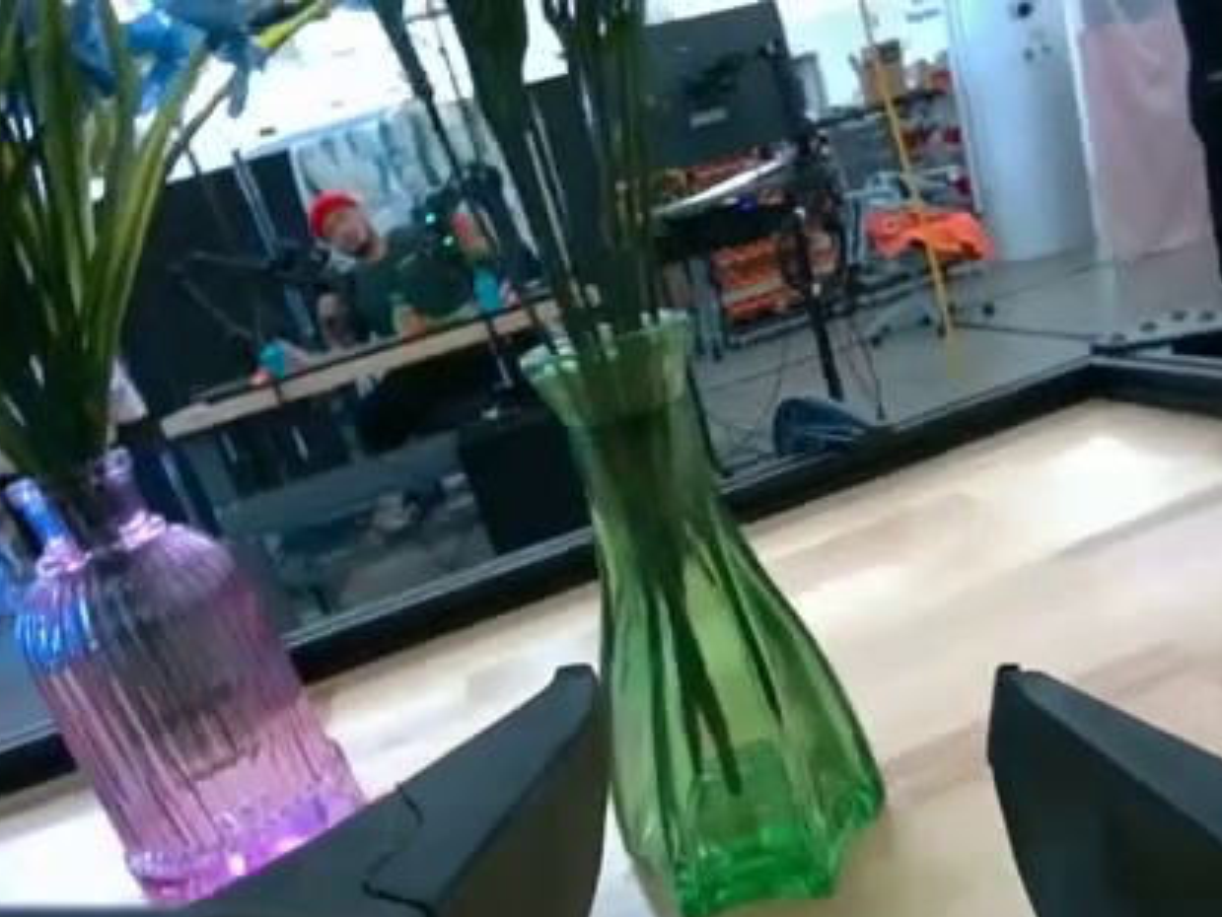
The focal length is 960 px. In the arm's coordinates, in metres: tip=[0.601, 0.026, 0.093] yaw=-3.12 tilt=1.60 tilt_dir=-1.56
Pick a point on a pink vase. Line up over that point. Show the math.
Pink vase: at (179, 711)
Going straight down, the gripper lands: below the picture
Error right in the picture ≈ -0.167 m
Error up in the picture ≈ 0.131 m
Picture right, in the arm's axes = (cos(yaw), sin(yaw)) = (cos(-3.12), sin(-3.12)) = (-1.000, -0.022)
Picture up, in the arm's axes = (-sin(yaw), cos(yaw)) = (0.022, -1.000)
Move = error right × picture right + error up × picture up = -0.167 × (-1.000, -0.022) + 0.131 × (0.022, -1.000) = (0.170, -0.127) m
Target = tip + move = (0.601, 0.026) + (0.170, -0.127) = (0.771, -0.101) m
Length of the move = √(0.170² + (-0.127)²) = 0.212 m
Lined up already (within 0.02 m)? 0.212 ≥ 0.02, so no
